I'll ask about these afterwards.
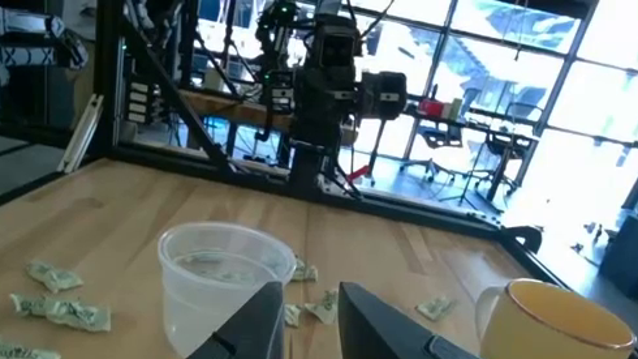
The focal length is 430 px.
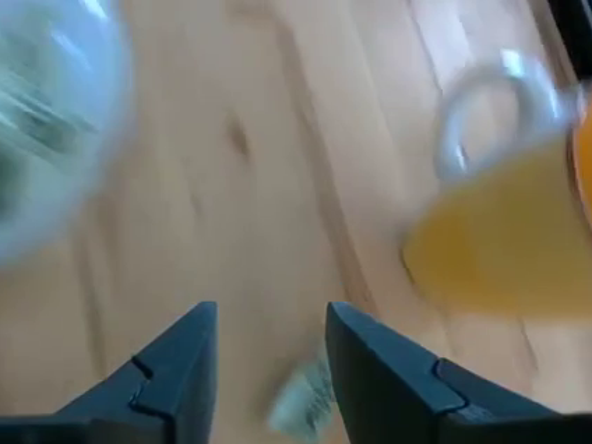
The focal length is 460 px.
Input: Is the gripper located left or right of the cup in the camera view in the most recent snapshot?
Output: Left
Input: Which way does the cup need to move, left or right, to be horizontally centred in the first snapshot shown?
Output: Left
